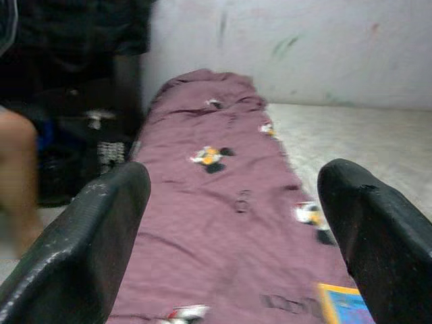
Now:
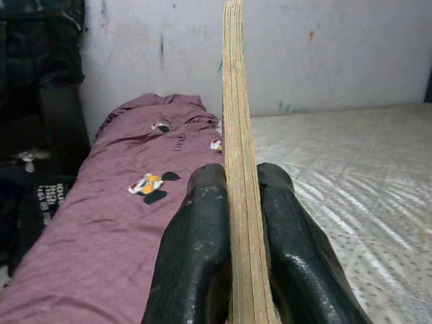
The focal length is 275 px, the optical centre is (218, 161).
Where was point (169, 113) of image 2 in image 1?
[222, 91]
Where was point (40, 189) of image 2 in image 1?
[103, 145]
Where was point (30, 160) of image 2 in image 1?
[98, 118]
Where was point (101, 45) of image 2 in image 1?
[167, 17]
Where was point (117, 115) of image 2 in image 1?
[172, 86]
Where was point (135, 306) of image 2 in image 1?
[210, 252]
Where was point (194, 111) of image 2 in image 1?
[245, 91]
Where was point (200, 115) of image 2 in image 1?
[250, 96]
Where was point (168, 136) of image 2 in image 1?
[221, 113]
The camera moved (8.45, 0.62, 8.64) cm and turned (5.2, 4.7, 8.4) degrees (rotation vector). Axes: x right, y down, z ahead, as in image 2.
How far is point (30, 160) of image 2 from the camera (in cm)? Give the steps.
In image 1: (98, 118)
Lens distortion: small
Without the rotation = (98, 118) rotated by (-5.2, -4.7, -8.4) degrees = (68, 162)
Parallax in x = 68 − 30 = 38 px
Pixels from centre = 68 − 218 = -150 px
Depth = (focal length × move right − pixels from centre × move ahead) / parallax = (275 × 8.45 − (-150) × 8.64) / 38 = (2323.75 − (-1296)) / 38 = 3619.75 / 38 = 95.3 cm
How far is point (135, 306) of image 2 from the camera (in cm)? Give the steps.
In image 1: (210, 252)
Lens distortion: small
Without the rotation = (210, 252) rotated by (-5.2, -4.7, -8.4) degrees = (203, 283)
Parallax in x = 203 − 135 = 68 px
Pixels from centre = 203 − 218 = -15 px
Depth = (focal length × move right − pixels from centre × move ahead) / parallax = (275 × 8.45 − (-15) × 8.64) / 68 = (2323.75 − (-129.6)) / 68 = 2453.35 / 68 = 36.1 cm
